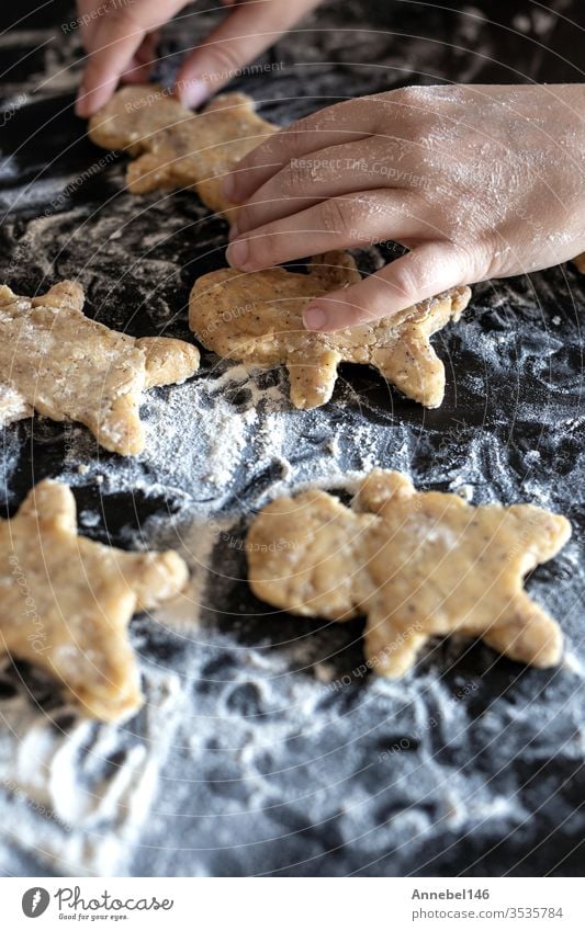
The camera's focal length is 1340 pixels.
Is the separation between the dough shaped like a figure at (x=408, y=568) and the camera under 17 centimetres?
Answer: no
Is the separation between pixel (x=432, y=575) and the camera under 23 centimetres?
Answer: no
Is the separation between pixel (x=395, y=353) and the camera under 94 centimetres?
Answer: yes
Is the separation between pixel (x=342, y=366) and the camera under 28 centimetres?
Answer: no
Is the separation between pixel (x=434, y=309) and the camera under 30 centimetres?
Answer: no
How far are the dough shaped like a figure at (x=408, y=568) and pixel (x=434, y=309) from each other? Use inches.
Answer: 4.3 inches
